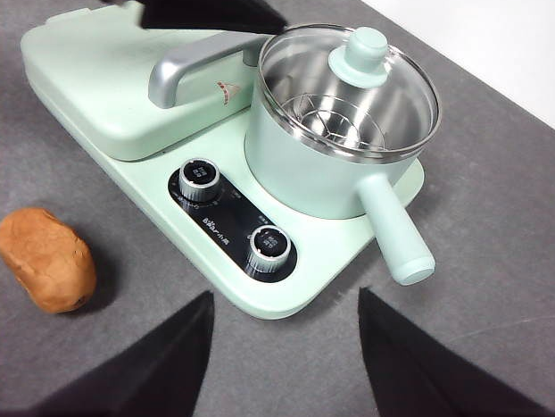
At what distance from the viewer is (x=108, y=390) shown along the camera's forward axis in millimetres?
73

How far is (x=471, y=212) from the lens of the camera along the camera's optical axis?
18.89 inches

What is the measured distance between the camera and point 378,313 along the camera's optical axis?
103 millimetres

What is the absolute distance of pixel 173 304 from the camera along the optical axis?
0.346m

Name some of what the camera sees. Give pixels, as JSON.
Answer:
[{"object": "wire rack", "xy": [336, 119]}]

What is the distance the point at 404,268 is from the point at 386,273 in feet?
0.448

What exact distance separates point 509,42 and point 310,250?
50.0 centimetres

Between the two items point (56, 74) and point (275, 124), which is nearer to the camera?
point (275, 124)

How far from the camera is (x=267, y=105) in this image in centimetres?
30.8

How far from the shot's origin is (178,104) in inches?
13.98

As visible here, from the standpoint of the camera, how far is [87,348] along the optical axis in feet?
1.031

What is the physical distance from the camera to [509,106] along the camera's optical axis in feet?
2.052

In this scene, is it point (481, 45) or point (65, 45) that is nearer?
point (65, 45)

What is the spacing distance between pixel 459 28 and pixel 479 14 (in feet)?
0.117

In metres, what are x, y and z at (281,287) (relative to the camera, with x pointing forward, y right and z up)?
(0.316, 0.003, -0.062)

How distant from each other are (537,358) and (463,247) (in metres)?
0.126

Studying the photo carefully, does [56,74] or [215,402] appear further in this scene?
[56,74]

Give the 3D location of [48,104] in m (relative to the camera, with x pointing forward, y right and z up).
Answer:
(0.382, -0.214, 0.098)
